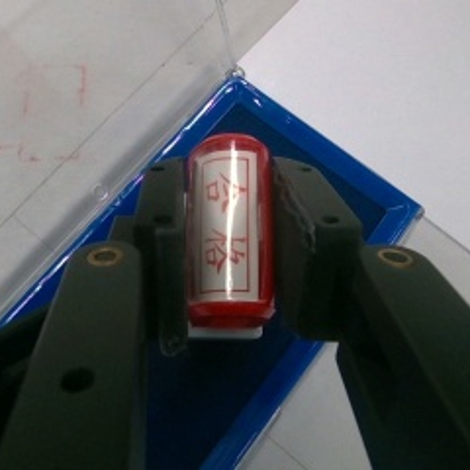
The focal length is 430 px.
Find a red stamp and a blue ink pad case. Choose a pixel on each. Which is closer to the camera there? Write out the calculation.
Red stamp: pixel (230, 235), depth ≈ 10.3 cm
Blue ink pad case: pixel (361, 192), depth ≈ 14.9 cm
Comparison: 10.3 < 14.9
Answer: red stamp
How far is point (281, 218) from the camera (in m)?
0.103
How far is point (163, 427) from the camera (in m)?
0.127
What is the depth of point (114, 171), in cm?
16.4
